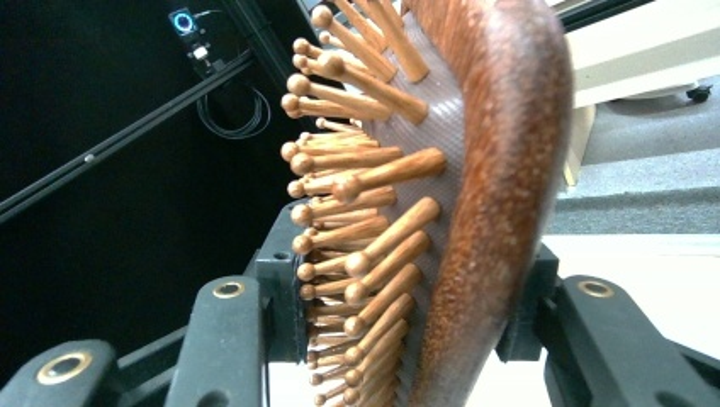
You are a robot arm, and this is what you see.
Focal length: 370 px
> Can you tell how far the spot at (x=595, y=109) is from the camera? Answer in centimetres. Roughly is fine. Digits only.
174
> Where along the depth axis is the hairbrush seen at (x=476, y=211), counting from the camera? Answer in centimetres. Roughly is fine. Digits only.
5
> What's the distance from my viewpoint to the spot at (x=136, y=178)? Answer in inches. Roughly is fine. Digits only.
44
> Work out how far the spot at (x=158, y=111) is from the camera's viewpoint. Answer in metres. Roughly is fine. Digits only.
1.15
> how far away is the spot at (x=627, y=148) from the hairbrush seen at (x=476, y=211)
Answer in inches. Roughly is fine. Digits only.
68
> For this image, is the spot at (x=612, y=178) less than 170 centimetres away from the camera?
Yes
